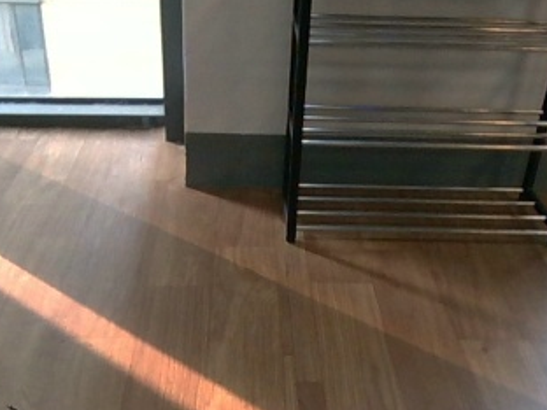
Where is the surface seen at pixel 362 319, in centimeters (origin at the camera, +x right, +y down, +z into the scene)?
(12.3, 16.1, 96.9)

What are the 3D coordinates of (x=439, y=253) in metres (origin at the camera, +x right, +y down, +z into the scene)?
(0.270, 0.081, 1.152)

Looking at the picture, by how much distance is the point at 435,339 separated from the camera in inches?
36.86

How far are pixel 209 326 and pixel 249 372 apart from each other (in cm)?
11.2

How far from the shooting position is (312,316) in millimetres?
973

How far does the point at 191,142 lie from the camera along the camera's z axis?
134.8 centimetres

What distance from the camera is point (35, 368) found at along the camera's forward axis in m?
0.845

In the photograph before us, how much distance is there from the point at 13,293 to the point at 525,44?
2.992 feet

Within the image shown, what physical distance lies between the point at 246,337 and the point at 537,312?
42.5cm

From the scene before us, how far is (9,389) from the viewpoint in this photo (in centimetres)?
81.0

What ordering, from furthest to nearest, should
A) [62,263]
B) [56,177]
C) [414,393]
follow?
1. [56,177]
2. [62,263]
3. [414,393]

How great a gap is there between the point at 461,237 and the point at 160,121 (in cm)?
74.8

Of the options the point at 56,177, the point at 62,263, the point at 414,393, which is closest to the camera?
the point at 414,393

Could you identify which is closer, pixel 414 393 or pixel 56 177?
pixel 414 393

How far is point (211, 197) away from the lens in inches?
51.81

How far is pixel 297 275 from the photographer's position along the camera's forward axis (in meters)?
1.072

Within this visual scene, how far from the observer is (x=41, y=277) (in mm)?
1037

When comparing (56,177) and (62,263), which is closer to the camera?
(62,263)

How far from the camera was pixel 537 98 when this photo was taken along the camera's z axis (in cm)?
126.9

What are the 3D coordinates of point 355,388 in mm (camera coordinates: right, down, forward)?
(100, 224, 840)

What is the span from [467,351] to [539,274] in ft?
0.864

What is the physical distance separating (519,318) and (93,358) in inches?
23.29

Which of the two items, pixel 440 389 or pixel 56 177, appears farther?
pixel 56 177
